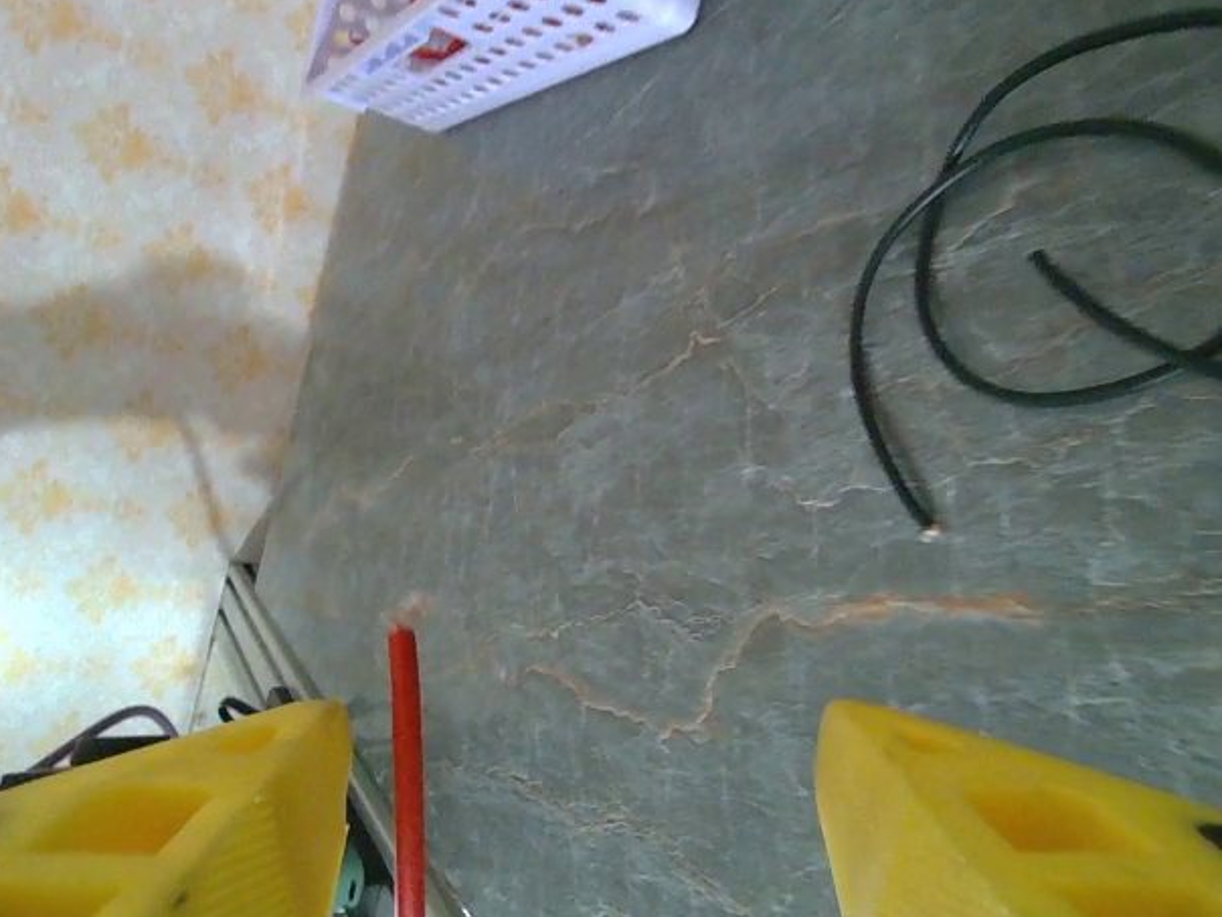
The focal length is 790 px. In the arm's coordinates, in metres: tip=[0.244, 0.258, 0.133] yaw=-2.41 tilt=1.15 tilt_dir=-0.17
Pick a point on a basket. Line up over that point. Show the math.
Basket: at (427, 43)
Going straight down, the gripper lands at: (1053, 728)
Gap right in the image: about -0.167 m
Gap up in the image: about 0.272 m
Image right, in the arm's axes = (cos(yaw), sin(yaw)) = (cos(-2.41), sin(-2.41)) = (-0.744, -0.668)
Image up, in the arm's axes = (-sin(yaw), cos(yaw)) = (0.668, -0.744)
Move = gap right * image right + gap up * image up = -0.167 * (-0.744, -0.668) + 0.272 * (0.668, -0.744) = (0.306, -0.091) m
New position = tip + move = (0.244, 0.258) + (0.306, -0.091) = (0.550, 0.167) m
Length of the move = sqrt(0.306^2 + (-0.091)^2) = 0.319 m
Lined up to begin with (within 0.02 m)? 0.319 >= 0.02, so no
